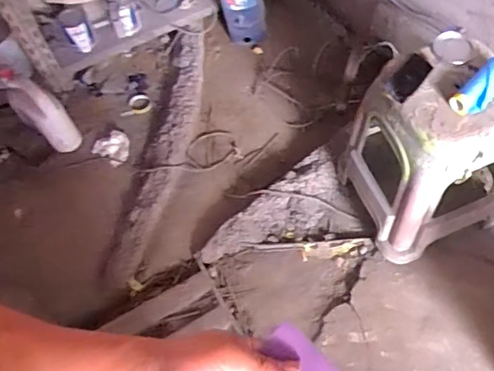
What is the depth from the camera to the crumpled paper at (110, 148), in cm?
176.1
